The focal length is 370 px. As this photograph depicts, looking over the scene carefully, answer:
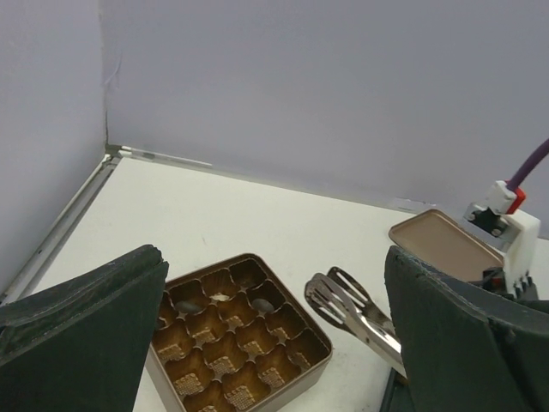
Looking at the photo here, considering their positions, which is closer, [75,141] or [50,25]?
[50,25]

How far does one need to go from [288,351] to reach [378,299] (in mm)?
209

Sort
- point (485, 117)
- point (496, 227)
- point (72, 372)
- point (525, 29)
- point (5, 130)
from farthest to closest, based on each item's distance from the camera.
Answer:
1. point (485, 117)
2. point (525, 29)
3. point (5, 130)
4. point (496, 227)
5. point (72, 372)

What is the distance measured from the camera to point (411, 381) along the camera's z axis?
0.377 feet

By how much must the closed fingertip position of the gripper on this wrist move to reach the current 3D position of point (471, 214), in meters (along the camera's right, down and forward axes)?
(0.152, -0.013, 0.128)

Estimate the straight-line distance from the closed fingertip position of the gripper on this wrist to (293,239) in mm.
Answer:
507

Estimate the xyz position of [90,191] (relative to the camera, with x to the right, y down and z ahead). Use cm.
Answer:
(-32.1, -2.5, 65.3)

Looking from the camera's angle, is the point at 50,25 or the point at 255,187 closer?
the point at 50,25

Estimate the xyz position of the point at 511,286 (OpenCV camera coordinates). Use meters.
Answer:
(0.170, 0.058, 0.259)

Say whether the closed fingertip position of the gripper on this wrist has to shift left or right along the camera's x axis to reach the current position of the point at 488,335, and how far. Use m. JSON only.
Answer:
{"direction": "right", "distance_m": 0.043}

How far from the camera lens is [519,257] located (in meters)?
0.262

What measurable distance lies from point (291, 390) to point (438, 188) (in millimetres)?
582

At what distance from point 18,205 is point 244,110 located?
0.399m

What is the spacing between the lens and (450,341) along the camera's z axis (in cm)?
8.7

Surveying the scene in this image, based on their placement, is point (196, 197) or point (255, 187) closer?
point (196, 197)

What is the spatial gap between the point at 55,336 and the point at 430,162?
78.9cm

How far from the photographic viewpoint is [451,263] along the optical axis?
2.279ft

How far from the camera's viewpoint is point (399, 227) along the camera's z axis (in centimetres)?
74.0

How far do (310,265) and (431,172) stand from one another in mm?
363

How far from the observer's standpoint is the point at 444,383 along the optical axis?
0.296ft

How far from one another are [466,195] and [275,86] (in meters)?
0.485

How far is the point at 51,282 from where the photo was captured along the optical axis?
484 mm

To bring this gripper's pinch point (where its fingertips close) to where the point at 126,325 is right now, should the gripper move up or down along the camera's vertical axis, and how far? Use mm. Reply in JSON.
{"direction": "down", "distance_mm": 18}

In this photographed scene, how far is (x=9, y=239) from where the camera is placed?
49.2cm

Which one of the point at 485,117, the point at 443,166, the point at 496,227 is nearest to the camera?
the point at 496,227

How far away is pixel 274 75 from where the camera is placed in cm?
66.9

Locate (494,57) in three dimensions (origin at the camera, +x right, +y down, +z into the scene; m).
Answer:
(0.386, -0.259, 0.637)
